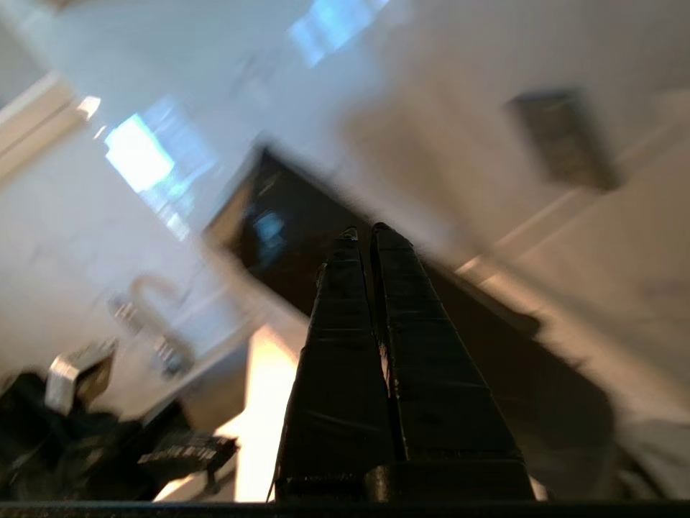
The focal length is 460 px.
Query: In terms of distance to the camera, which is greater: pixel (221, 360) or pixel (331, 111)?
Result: Pixel (221, 360)
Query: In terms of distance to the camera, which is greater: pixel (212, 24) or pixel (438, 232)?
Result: Pixel (438, 232)
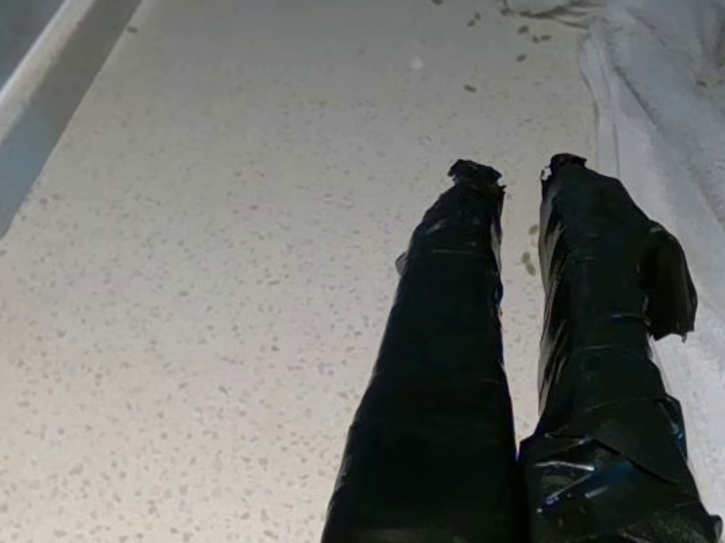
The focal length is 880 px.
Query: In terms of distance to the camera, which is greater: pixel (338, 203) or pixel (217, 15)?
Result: Pixel (217, 15)
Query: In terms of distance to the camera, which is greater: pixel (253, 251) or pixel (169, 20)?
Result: Pixel (169, 20)
